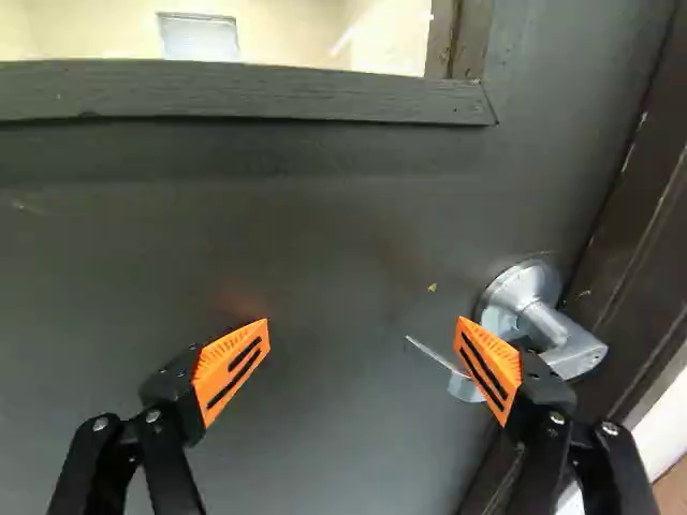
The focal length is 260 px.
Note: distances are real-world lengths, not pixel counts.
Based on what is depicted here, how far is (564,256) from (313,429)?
0.896ft

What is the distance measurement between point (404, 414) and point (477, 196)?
22.2 centimetres

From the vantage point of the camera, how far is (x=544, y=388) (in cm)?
11.1

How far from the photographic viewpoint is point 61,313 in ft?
0.434

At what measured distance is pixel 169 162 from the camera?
0.116m

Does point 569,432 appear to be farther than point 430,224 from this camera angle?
No

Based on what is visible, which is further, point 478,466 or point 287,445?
point 478,466

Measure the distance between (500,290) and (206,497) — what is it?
320 mm

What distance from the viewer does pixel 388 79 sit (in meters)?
0.119

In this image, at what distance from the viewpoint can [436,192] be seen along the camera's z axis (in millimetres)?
162

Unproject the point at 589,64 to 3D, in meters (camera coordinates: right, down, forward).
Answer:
(0.150, -0.128, 0.153)

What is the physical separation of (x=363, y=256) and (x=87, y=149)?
0.142 metres

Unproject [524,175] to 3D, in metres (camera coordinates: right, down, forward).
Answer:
(0.120, -0.065, 0.176)

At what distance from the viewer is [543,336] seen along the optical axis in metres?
0.195

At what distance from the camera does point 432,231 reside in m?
0.174

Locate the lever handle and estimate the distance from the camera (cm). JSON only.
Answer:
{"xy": [580, 352], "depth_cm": 16.9}

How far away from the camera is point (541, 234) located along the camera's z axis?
20.5cm
